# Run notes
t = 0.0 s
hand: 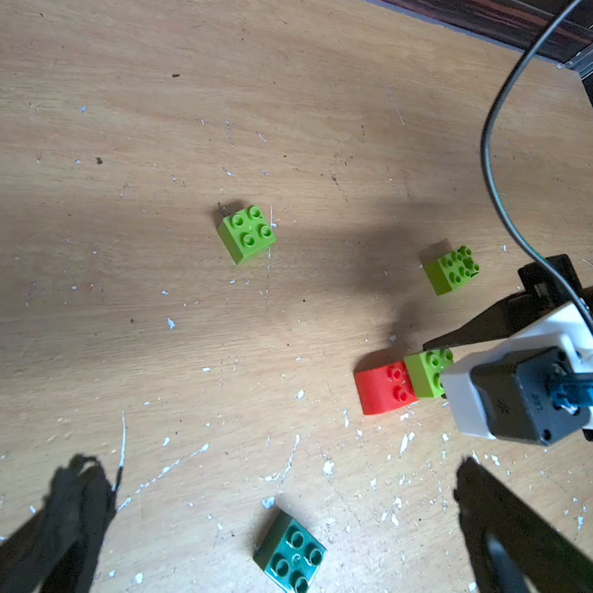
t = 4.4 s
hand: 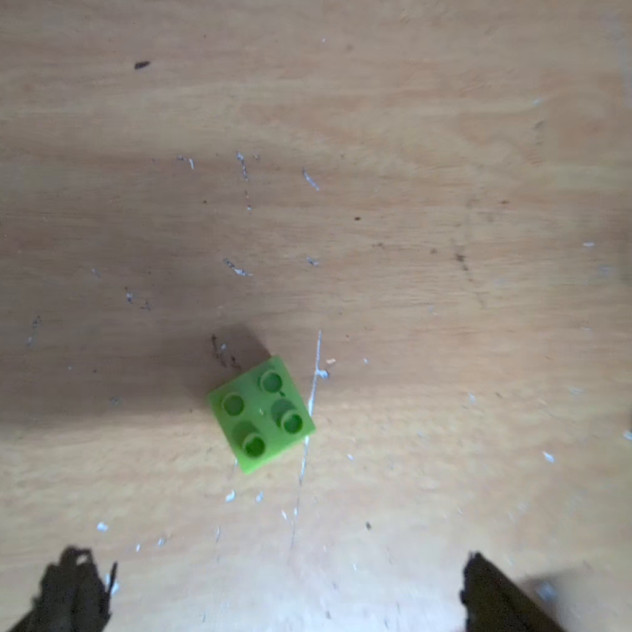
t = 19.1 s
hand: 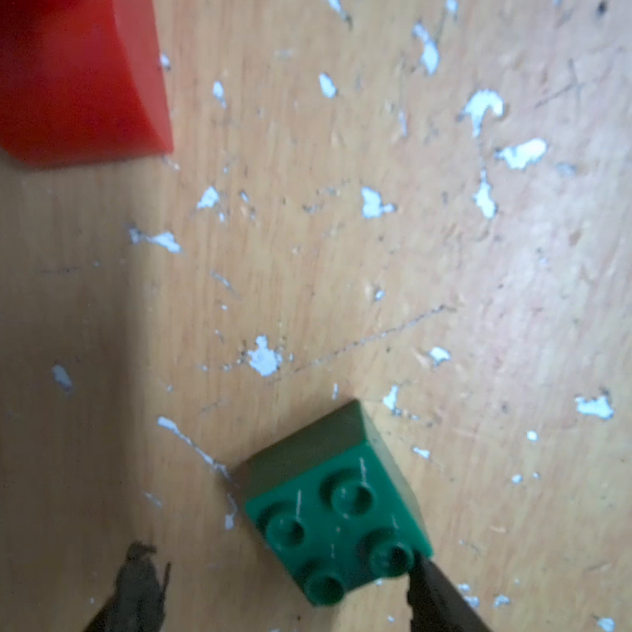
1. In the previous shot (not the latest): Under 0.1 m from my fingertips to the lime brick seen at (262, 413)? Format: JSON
{"estimate": true}
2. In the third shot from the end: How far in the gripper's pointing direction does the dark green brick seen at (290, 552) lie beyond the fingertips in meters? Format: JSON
{"estimate_m": 0.065}
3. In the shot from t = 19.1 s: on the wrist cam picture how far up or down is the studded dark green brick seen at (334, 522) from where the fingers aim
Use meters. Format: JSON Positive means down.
{"down_m": -0.013}
